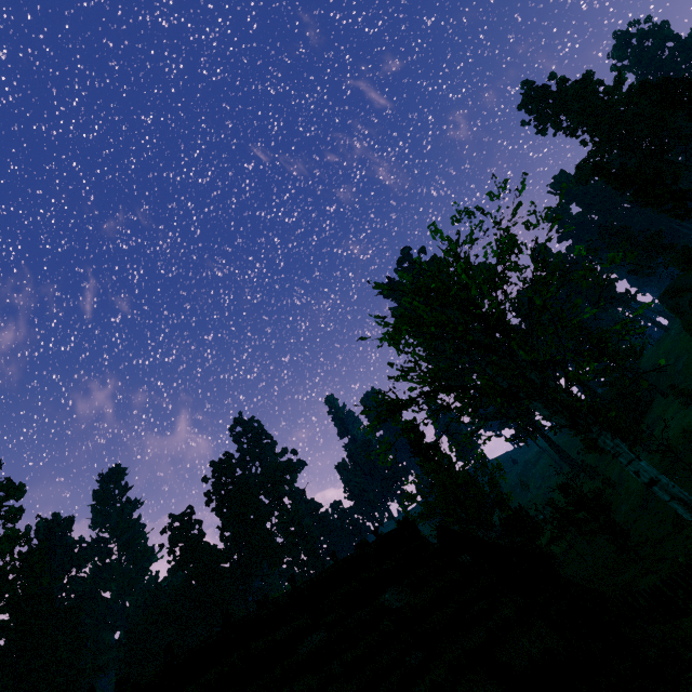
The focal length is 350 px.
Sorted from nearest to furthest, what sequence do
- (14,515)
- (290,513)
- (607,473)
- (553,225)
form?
(553,225)
(14,515)
(607,473)
(290,513)

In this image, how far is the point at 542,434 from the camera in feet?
217

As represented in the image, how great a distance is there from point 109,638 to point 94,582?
11.7 meters

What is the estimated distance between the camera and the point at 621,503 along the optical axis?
4559cm

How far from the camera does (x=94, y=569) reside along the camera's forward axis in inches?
2992

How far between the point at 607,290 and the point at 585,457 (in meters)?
35.9

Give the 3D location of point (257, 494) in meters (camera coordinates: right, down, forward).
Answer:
(-17.21, 29.03, 67.56)

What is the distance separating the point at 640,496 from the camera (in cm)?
3497

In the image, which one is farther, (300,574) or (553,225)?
(300,574)

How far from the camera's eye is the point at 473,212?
12844 millimetres

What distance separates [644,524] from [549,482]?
54632 millimetres

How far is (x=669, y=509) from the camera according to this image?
28.5m

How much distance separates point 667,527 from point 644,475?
2204 cm

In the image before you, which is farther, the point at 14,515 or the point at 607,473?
the point at 607,473

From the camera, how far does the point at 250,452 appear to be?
78688 mm

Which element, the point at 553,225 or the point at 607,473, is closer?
the point at 553,225

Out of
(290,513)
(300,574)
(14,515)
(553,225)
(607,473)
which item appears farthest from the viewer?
(300,574)

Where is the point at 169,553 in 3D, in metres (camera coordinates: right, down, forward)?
(-30.11, 35.27, 58.94)

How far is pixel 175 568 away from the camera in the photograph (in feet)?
196

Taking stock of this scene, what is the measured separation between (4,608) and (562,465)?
100473 millimetres

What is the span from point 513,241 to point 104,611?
4032 inches

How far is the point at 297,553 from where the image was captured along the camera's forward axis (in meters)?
73.0

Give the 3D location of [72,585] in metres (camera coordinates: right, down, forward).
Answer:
(-62.14, 54.51, 78.75)
